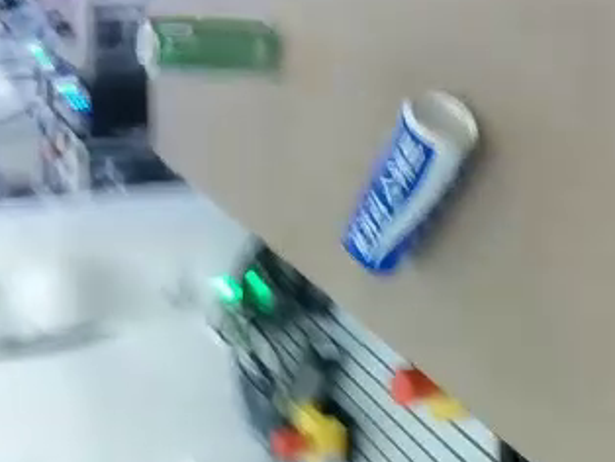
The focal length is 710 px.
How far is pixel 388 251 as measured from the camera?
1.658 ft

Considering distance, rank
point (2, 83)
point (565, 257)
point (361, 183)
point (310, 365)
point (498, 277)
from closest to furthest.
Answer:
point (565, 257), point (498, 277), point (361, 183), point (310, 365), point (2, 83)

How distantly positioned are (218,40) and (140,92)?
3548 mm

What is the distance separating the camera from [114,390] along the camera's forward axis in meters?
2.256

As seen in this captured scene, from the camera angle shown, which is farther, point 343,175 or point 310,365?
point 310,365

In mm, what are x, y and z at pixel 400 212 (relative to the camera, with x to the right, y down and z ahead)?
(63, -13, 476)

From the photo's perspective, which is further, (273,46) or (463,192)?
(273,46)

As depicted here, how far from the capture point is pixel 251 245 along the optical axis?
1.127m

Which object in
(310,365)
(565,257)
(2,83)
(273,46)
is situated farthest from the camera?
(2,83)

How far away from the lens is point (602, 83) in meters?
0.356

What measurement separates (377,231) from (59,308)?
0.699m

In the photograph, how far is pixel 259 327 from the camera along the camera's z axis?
3.569 feet

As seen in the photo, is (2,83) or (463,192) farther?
(2,83)

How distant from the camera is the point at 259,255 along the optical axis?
1087mm

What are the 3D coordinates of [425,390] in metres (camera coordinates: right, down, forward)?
(0.106, 0.141, 0.609)

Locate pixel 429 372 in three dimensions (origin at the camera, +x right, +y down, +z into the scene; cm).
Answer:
(9.5, 10.9, 53.1)

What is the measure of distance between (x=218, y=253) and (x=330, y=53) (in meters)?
0.571

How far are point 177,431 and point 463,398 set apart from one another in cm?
207.2

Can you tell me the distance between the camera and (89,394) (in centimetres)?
221.9

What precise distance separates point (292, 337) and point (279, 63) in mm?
468

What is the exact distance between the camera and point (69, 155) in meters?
3.560

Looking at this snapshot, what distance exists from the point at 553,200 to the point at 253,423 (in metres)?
0.992

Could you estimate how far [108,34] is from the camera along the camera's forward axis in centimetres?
428.6
